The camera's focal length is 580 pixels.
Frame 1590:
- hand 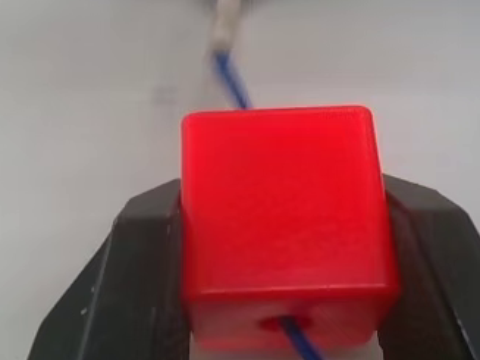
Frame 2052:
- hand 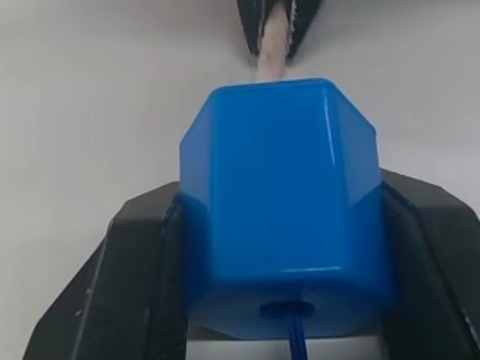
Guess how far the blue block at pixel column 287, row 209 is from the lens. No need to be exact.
8cm
